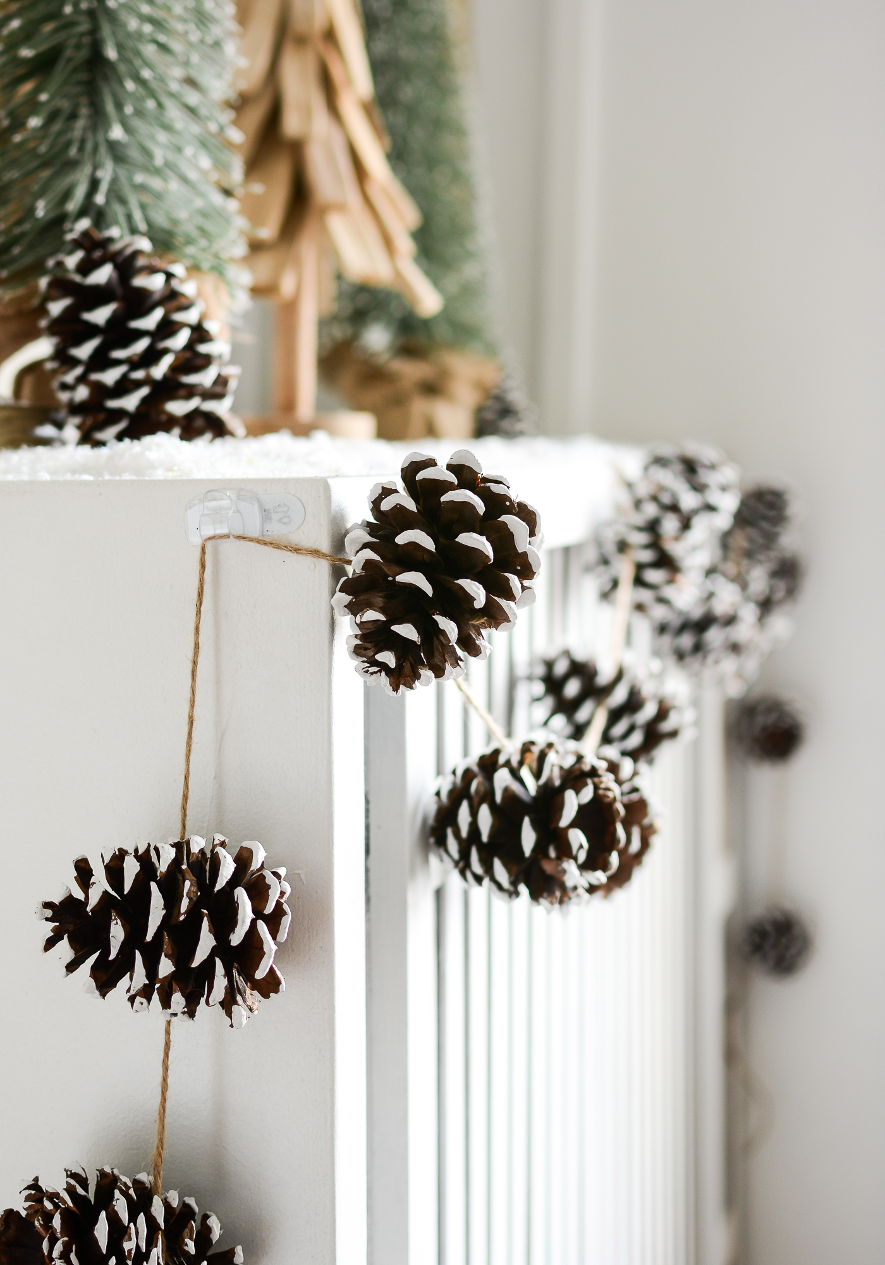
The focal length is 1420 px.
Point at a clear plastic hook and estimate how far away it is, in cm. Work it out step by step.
Position in the image: (241, 515)
Opposite edges: (184, 518), (303, 511)
Size in pixels = sqrt((303 - 184)^2 + (518 - 511)^2) = 119 px
Real size ≈ 3.5 cm
Distance from the camera = focal length * real size / size in pixels = 1420 * 3.5 / 119 = 41.8 cm
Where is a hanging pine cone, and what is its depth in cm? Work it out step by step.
Position in the image: (178, 926)
Opposite edges: (39, 916), (284, 931)
Size in pixels = sqrt((284 - 39)^2 + (931 - 916)^2) = 245 px
Real size ≈ 7.0 cm
Distance from the camera = focal length * real size / size in pixels = 1420 * 7.0 / 245 = 40.6 cm
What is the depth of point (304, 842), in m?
0.430
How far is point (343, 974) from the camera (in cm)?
43.4
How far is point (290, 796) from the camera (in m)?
0.430
